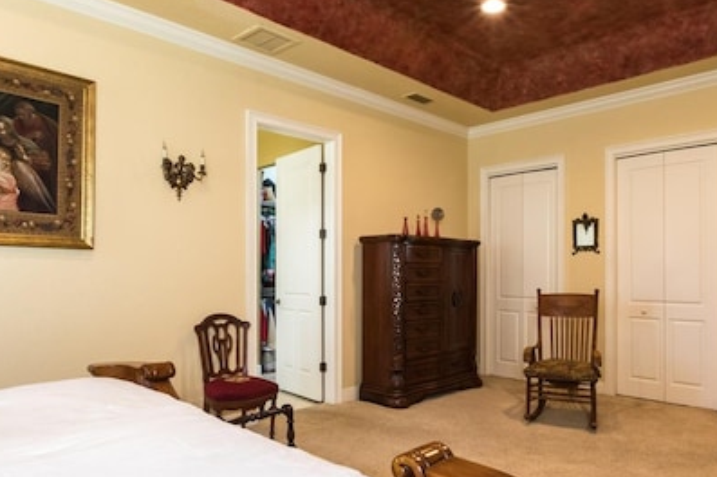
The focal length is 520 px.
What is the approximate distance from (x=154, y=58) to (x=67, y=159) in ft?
2.97

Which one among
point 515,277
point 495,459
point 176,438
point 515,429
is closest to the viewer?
point 176,438

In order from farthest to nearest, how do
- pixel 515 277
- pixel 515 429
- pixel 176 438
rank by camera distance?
pixel 515 277
pixel 515 429
pixel 176 438

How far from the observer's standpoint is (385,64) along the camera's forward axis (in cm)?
425

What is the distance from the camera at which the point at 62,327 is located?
3048 millimetres

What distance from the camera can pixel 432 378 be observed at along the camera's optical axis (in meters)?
4.57

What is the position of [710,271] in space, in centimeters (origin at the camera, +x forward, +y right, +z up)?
(419, 292, -28)

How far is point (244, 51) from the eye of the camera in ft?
12.9

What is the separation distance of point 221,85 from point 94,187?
1.18 meters

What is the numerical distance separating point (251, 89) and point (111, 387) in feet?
9.08

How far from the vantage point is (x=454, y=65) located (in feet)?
15.8

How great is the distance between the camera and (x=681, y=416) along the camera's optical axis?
3.90 metres

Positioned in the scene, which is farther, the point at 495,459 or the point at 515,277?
the point at 515,277

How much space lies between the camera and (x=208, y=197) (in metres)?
3.74

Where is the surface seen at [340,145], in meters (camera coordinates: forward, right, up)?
(4.59, -0.15, 0.79)

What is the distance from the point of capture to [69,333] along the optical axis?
3070 mm

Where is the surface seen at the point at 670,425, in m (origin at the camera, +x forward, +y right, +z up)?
(3.67, 2.30, -1.38)

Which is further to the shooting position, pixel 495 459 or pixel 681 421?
pixel 681 421

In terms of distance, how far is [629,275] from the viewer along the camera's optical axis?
15.2 ft

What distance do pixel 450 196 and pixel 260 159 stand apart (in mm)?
2116

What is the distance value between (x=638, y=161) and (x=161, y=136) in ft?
13.1

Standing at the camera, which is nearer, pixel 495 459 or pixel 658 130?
pixel 495 459

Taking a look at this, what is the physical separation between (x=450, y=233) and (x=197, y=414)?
439 centimetres
